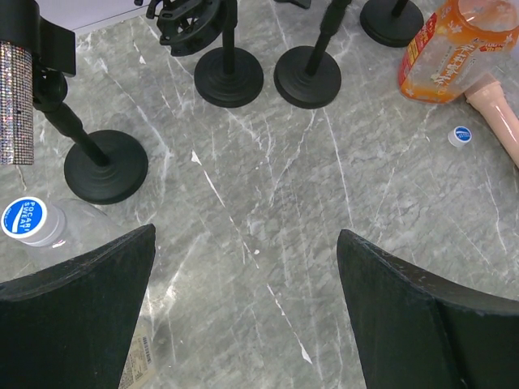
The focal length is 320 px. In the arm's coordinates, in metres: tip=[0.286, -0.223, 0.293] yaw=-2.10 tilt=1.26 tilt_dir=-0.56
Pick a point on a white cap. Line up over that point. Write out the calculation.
White cap: at (33, 222)
Going straight down, the gripper lands at: (232, 289)
Gap right in the picture ≈ -0.137 m
Gap up in the picture ≈ 0.020 m
Picture right, in the arm's axes = (cos(yaw), sin(yaw)) = (cos(-2.10), sin(-2.10)) = (-0.505, -0.863)
Picture up, in the arm's axes = (-sin(yaw), cos(yaw)) = (0.863, -0.505)
Move = gap right × picture right + gap up × picture up = -0.137 × (-0.505, -0.863) + 0.020 × (0.863, -0.505) = (0.086, 0.108) m
Goal = tip + move = (0.286, -0.223) + (0.086, 0.108) = (0.372, -0.115) m
Length of the move = √(0.086² + 0.108²) = 0.138 m
Already lined up (within 0.02 m)? 0.138 ≥ 0.02, so no
